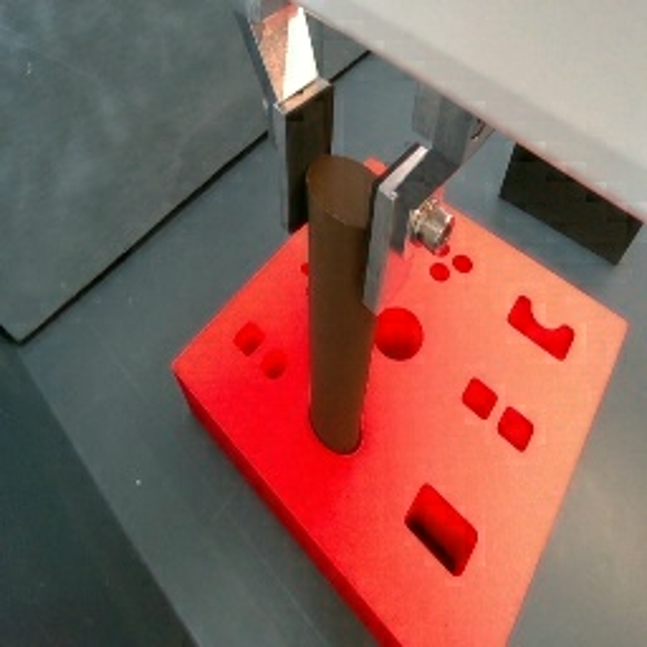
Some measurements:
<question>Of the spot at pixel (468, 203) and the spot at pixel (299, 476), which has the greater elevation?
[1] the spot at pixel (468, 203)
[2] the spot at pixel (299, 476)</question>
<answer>[2]</answer>
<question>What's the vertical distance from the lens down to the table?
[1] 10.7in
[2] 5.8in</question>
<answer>[1]</answer>
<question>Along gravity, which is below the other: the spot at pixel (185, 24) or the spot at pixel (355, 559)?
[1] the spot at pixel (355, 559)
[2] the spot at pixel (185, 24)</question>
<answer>[1]</answer>
